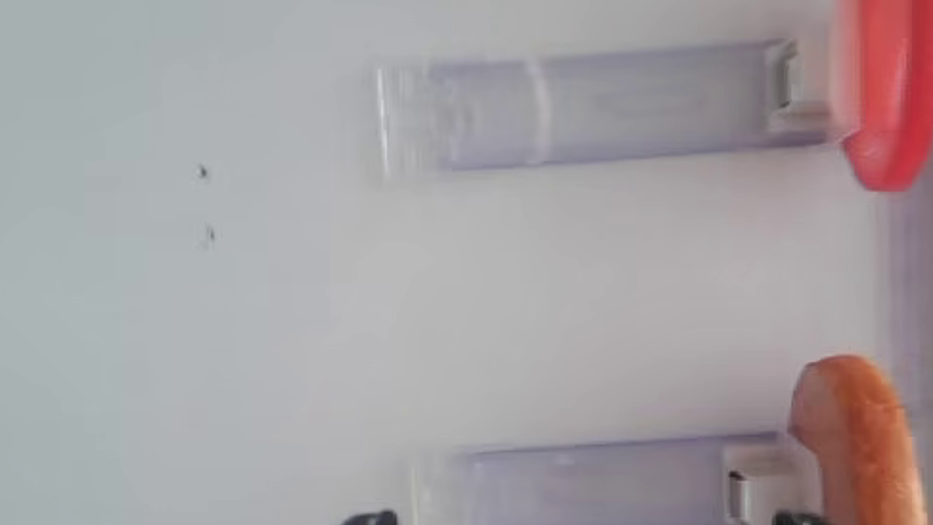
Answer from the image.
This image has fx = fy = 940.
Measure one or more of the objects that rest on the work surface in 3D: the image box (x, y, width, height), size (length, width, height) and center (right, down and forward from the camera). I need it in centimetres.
clear plastic holder: [375, 19, 481, 159]; [14.5, 3.5, 5.6]; [4.1, -5.0, 28.2] cm

